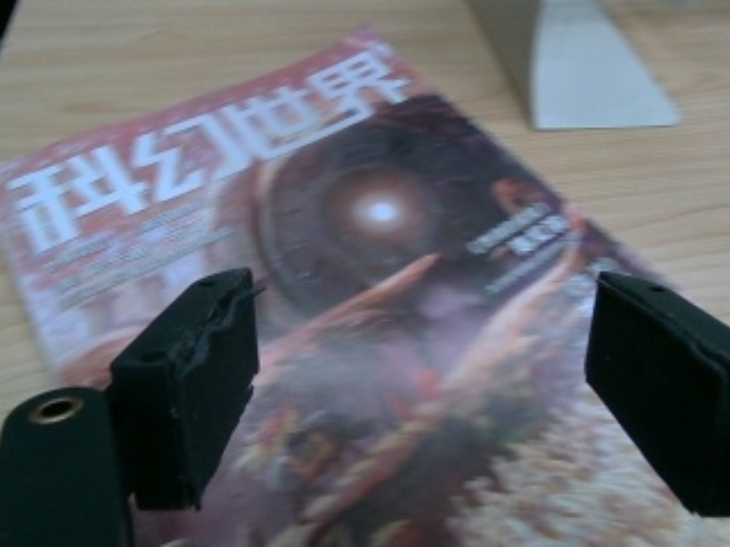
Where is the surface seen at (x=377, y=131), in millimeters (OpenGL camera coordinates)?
(6, 67, -230)

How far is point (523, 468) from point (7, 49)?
0.30 meters

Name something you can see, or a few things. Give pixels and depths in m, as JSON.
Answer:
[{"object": "cover", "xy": [370, 283], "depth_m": 0.182}]

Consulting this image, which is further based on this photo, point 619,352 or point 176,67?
point 176,67

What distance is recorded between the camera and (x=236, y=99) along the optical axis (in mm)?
236

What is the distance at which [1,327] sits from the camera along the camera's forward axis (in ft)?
0.53

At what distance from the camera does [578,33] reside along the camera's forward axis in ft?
0.96

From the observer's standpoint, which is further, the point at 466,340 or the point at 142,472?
the point at 466,340

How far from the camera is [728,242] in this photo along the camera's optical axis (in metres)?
0.21

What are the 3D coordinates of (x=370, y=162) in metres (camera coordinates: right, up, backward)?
(0.003, 0.049, -0.218)

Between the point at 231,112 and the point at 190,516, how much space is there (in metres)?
0.17

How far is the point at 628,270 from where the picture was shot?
0.635 ft

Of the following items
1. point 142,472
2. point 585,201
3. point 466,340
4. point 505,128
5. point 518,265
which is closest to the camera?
point 142,472

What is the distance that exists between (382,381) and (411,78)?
16.7 cm

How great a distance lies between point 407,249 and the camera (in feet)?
0.63

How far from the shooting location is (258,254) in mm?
186

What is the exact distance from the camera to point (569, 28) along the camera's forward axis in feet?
0.97

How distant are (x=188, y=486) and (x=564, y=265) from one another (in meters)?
0.16
